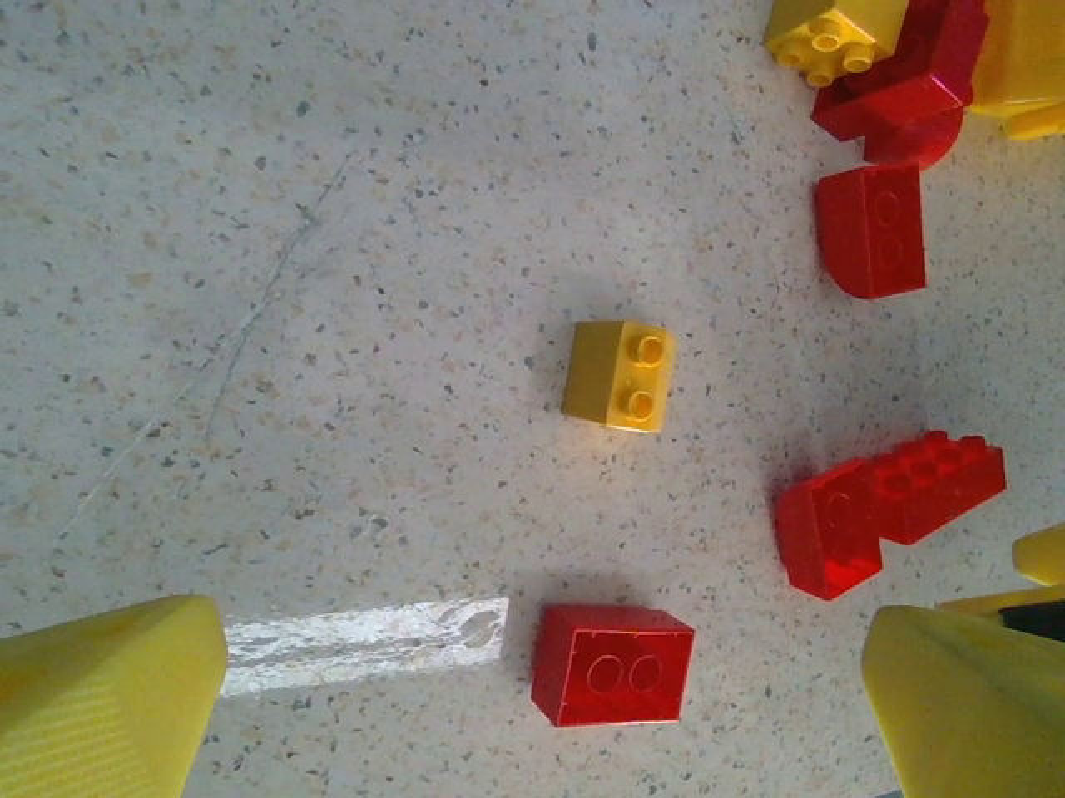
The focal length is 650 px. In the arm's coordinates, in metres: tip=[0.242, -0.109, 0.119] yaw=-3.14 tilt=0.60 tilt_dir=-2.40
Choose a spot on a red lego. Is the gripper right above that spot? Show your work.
Red lego: at (614, 664)
Going straight down, the gripper lands at: (376, 487)
Gap right in the image ≈ 0.071 m
Gap up in the image ≈ -0.061 m
Image right, in the arm's axes = (cos(yaw), sin(yaw)) = (cos(-3.14), sin(-3.14)) = (-1.000, -0.002)
Image up, in the arm's axes = (-sin(yaw), cos(yaw)) = (0.002, -1.000)
Move = gap right × image right + gap up × image up = 0.071 × (-1.000, -0.002) + (-0.061) × (0.002, -1.000) = (-0.071, 0.061) m
Target = tip + move = (0.242, -0.109) + (-0.071, 0.061) = (0.171, -0.048) m
Length of the move = √((-0.071)² + 0.061²) = 0.094 m
Lined up (within 0.02 m)? 0.094 ≥ 0.02, so no
